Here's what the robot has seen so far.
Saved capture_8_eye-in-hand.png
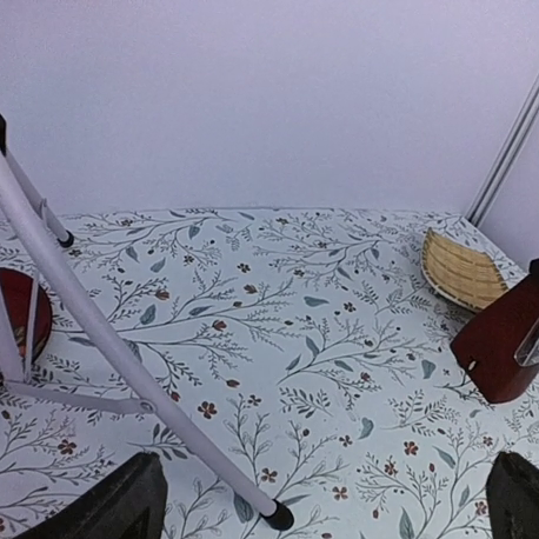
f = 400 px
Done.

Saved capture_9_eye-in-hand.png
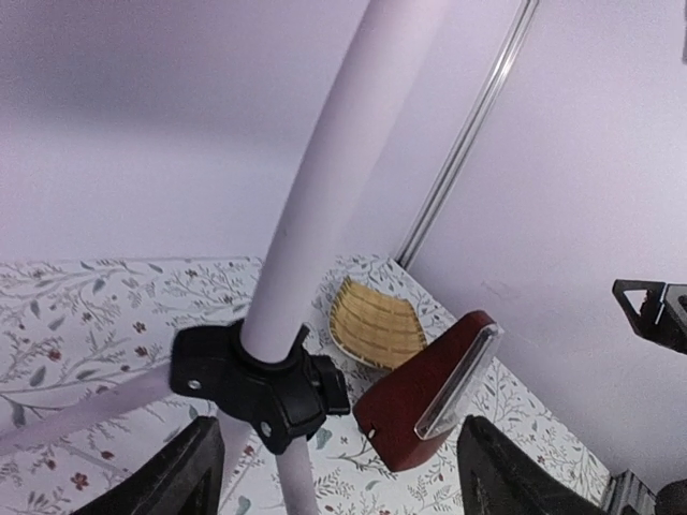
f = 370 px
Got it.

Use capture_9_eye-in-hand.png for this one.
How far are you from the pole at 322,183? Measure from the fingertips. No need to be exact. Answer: 3 inches
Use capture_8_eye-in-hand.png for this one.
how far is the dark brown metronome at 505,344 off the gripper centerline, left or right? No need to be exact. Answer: right: 8 inches
